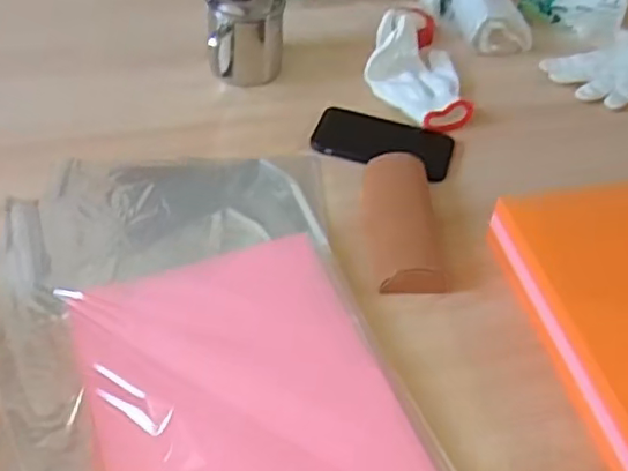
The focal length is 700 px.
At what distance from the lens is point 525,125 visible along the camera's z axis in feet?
2.780

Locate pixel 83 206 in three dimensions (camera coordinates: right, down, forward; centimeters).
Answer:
(-21.8, -2.8, 67.6)

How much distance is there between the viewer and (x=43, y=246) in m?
0.641

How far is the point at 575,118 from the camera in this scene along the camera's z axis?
878 mm

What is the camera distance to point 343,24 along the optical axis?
0.995 meters

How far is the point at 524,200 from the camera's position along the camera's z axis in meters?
0.666

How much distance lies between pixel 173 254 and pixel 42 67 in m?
0.409

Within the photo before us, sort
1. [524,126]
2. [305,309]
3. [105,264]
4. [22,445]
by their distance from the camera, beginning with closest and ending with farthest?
[22,445]
[305,309]
[105,264]
[524,126]

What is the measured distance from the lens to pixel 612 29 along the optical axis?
101.2 cm

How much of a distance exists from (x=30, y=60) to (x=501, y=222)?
2.077 feet

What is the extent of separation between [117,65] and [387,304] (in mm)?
509

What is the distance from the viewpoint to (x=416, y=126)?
32.79 inches

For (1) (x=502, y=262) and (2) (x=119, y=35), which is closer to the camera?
(1) (x=502, y=262)

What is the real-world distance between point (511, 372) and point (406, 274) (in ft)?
0.403

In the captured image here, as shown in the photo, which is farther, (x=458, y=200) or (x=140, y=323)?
(x=458, y=200)

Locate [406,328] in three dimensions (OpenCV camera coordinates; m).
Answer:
(0.083, 0.082, 0.620)

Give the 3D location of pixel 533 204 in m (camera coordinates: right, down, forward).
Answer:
(0.209, -0.029, 0.663)

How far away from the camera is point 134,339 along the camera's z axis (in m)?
0.560

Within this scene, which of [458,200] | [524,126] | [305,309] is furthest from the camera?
[524,126]

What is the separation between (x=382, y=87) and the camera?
0.879m

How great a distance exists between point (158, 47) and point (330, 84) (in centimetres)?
23.8

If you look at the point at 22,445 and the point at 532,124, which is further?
the point at 532,124

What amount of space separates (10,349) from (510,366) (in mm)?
407
